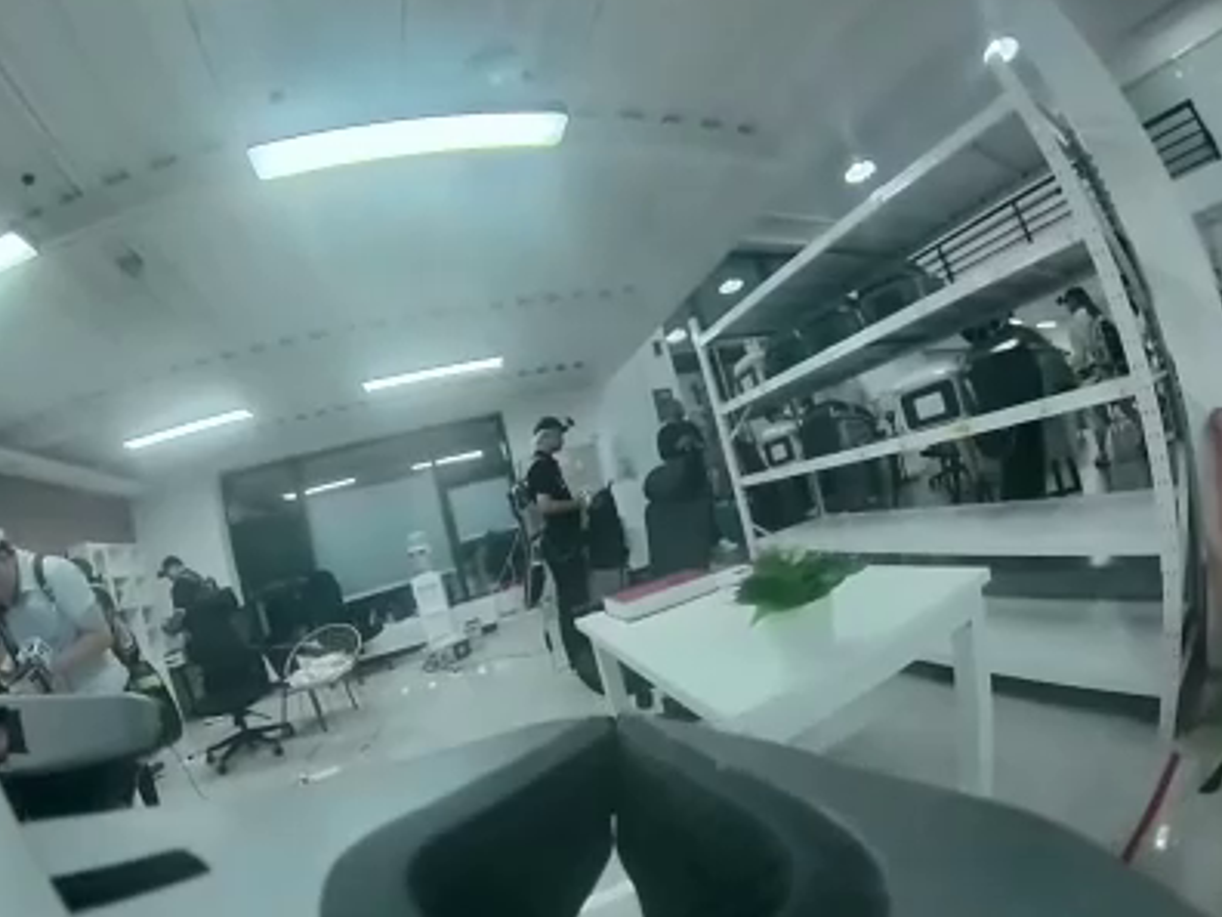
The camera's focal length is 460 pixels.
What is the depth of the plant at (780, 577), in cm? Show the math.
Real size ≈ 15.6 cm
Opposite edges: (734, 593), (845, 556)
Size in the image = √((845 − 734)² + (593 − 556)²) = 117 px
Distance from the camera = focal length × real size ÷ size in the image = 460 × 15.6 ÷ 117 = 61.3 cm
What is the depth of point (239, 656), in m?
2.581
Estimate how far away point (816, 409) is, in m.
2.036
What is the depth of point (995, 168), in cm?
112.9
